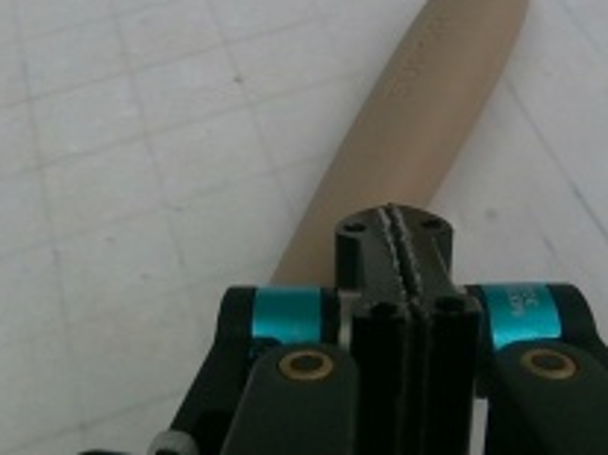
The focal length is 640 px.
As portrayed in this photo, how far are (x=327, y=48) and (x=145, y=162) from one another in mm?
50

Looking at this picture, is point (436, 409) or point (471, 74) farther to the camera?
point (471, 74)

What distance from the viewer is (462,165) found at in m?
0.131

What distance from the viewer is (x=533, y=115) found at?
13.7 centimetres

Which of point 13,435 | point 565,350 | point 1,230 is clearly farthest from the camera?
point 1,230

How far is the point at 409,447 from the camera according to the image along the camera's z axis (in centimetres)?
7.5

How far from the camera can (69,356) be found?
0.116m

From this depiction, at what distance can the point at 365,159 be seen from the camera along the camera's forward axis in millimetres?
114

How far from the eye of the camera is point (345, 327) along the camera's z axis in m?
0.074

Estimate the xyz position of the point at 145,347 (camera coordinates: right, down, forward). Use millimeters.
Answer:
(-29, 22, 116)

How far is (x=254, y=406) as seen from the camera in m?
0.060

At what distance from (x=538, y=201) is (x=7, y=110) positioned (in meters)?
0.118

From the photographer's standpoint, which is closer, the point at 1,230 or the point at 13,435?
the point at 13,435

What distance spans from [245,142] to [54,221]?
0.139 ft

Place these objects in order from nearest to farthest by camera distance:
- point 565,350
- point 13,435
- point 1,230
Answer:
point 565,350
point 13,435
point 1,230

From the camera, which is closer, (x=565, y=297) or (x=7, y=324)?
(x=565, y=297)

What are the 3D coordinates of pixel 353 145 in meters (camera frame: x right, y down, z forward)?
(0.009, -0.015, 0.118)

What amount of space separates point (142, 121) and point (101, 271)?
0.037 meters

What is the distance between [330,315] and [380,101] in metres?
0.059

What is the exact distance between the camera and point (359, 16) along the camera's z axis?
6.10 inches

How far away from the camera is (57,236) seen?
0.424 ft

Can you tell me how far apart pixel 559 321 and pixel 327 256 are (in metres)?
0.042

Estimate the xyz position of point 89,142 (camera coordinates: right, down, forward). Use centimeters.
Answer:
(-4.7, -1.9, 14.1)
